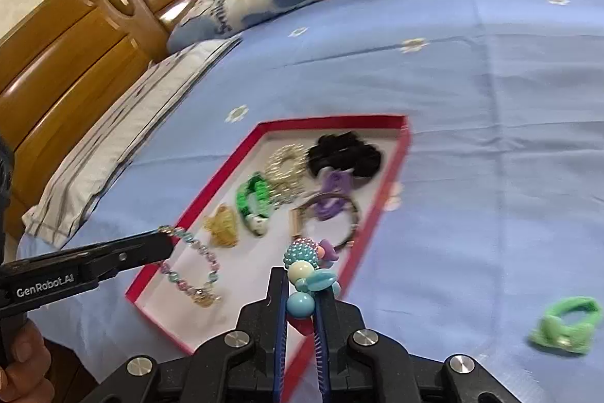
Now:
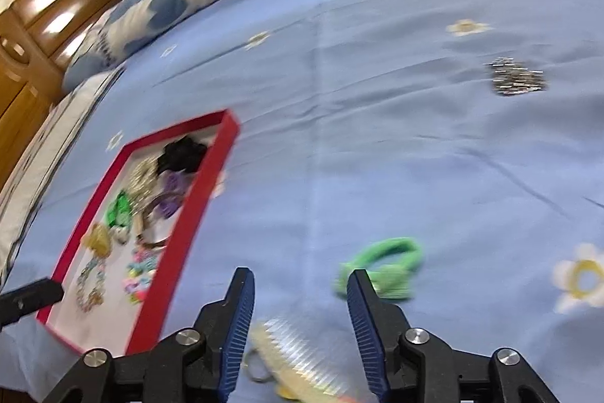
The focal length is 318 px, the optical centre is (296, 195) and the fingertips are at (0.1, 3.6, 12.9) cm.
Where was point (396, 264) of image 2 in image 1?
[586, 322]
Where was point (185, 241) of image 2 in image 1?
[358, 255]
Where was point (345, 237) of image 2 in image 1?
[537, 286]
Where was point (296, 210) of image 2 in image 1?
[487, 247]
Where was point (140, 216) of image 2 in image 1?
[297, 211]
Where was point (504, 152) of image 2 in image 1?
out of view
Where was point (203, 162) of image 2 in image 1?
[381, 168]
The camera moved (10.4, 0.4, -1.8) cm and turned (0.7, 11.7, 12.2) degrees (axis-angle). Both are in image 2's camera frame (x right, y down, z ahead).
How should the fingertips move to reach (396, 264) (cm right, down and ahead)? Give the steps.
Match in image 1: (586, 322)
Lens distortion: too large to triangulate
Estimated depth ≈ 17.3 cm
Right of the camera ≈ 5.8 cm
Down from the camera ≈ 3.9 cm
Offset = (right, down, depth) - fingertips = (5.8, 3.9, 17.3) - (0.1, 3.6, 12.9) = (5.7, 0.3, 4.4) cm
Would the fingertips close on that exact spot? no
